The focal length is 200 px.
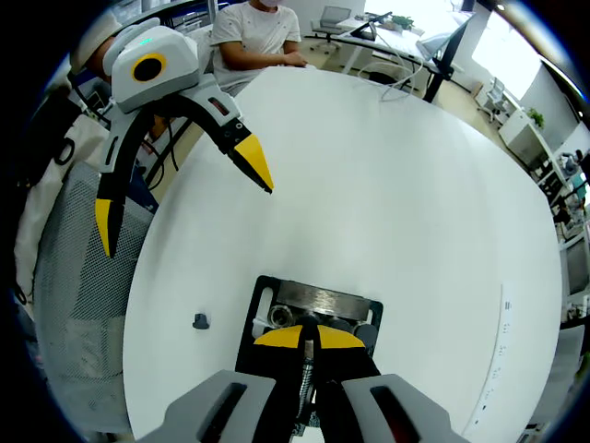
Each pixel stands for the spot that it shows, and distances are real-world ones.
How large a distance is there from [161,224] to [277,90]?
1.131ft

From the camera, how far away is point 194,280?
0.655 feet

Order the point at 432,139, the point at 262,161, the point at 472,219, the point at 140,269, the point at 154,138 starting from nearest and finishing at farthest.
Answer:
1. the point at 262,161
2. the point at 140,269
3. the point at 472,219
4. the point at 432,139
5. the point at 154,138

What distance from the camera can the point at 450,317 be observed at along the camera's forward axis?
0.190 meters

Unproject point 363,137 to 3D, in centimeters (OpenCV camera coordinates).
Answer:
(9.8, -16.0, 28.6)

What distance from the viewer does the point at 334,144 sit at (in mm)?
276

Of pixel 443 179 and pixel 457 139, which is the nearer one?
pixel 443 179

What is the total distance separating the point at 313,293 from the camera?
16.0 centimetres

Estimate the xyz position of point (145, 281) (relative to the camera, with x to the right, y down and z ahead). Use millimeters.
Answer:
(-216, 63, 193)

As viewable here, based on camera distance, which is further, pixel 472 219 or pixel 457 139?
pixel 457 139

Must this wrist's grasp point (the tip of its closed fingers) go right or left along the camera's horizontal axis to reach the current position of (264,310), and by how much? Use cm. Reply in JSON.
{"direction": "left", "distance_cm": 4.7}

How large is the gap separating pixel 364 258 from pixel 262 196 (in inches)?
5.75

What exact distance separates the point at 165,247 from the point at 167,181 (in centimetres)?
124.1

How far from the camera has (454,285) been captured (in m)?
0.205

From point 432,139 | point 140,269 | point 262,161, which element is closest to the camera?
point 262,161

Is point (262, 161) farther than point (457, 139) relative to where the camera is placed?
No

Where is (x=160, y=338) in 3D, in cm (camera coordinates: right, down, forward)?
(-18.1, 13.1, 17.0)

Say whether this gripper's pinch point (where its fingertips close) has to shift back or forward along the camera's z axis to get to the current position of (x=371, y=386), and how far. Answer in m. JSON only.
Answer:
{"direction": "back", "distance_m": 0.077}

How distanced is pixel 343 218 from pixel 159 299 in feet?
0.844

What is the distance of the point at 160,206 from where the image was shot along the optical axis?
23.1cm

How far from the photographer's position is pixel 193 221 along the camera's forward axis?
225mm

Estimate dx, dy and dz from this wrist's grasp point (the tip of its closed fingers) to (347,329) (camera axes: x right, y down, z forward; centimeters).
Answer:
(2.7, 0.8, 0.5)

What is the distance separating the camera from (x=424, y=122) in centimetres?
32.5

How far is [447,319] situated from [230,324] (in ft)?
0.886

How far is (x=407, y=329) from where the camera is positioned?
18.7 centimetres

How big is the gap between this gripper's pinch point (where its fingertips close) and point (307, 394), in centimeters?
8.4

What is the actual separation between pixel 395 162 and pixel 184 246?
12.85 inches
